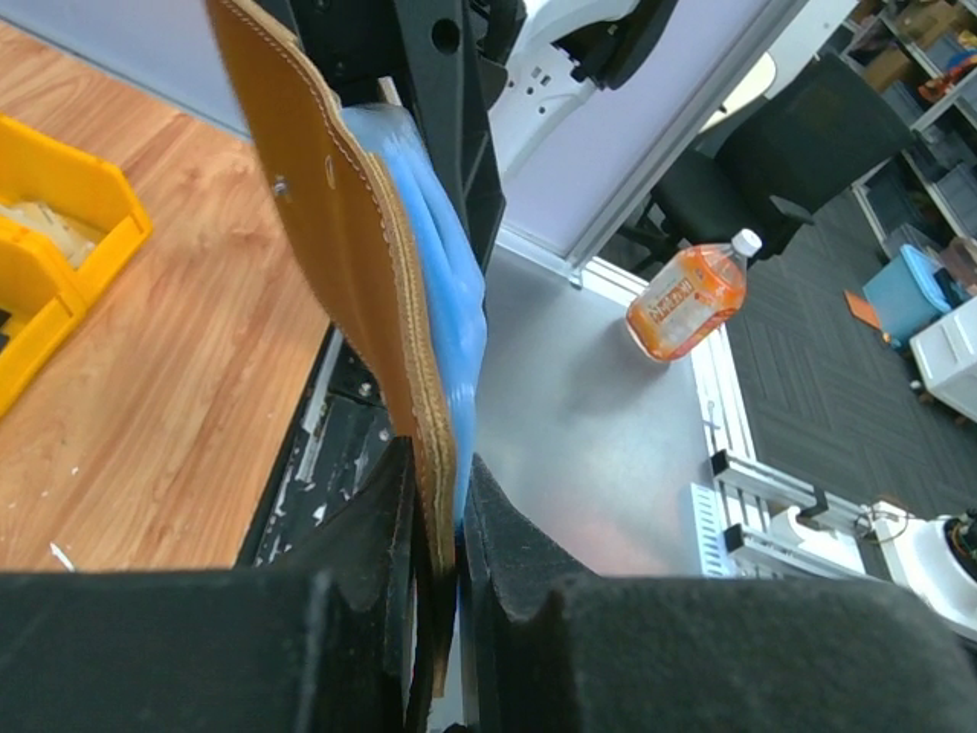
the depth move for the brown leather to reach the orange bottle, relative to the camera, is farther
Moving the brown leather over to the orange bottle requires a horizontal shift in the frame to the right.
